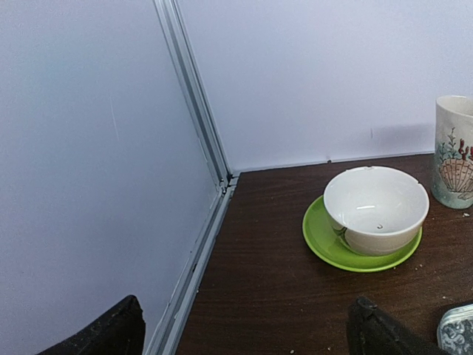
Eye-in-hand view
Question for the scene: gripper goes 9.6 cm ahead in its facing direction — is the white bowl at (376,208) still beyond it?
Yes
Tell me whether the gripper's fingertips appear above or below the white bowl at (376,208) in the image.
The gripper's fingertips appear below the white bowl at (376,208) in the image.
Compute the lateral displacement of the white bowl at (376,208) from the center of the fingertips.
16.4 cm right, roughly.
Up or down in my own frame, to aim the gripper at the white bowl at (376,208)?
Go down.
